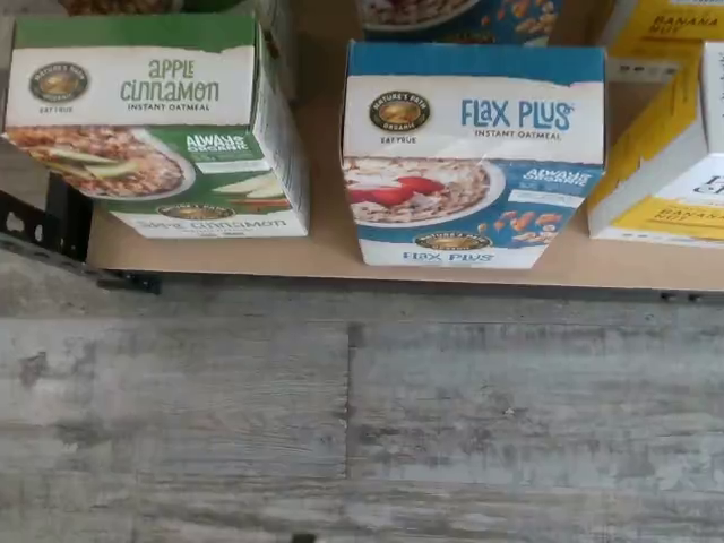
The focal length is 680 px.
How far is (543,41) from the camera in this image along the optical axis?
0.46 m

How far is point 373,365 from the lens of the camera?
58.6cm

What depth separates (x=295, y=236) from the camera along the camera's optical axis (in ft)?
1.73

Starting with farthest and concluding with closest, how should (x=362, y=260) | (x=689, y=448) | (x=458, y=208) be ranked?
(x=689, y=448) → (x=362, y=260) → (x=458, y=208)

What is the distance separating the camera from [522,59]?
1.071 feet

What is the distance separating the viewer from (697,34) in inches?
17.77

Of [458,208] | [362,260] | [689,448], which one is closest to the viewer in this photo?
[458,208]

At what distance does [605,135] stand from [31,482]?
0.54 meters

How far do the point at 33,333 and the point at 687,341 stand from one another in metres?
0.56

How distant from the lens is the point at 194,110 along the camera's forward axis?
0.33m

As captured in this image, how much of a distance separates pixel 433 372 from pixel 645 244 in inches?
7.75

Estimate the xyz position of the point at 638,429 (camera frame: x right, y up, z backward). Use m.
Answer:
(0.220, -0.120, -0.566)

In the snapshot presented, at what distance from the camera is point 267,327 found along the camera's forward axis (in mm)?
597

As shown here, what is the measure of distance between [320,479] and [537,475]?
7.09 inches

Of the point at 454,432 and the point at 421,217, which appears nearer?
the point at 421,217

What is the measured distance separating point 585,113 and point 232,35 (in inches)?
6.86

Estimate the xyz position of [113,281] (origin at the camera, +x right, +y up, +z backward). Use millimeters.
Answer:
(-211, 2, -560)

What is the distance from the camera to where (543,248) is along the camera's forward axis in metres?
0.45

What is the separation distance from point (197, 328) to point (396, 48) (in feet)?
1.15

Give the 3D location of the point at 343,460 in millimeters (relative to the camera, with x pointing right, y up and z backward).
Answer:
(-24, -149, -575)

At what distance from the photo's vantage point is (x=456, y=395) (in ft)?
1.90

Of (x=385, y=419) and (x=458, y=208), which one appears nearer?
(x=458, y=208)
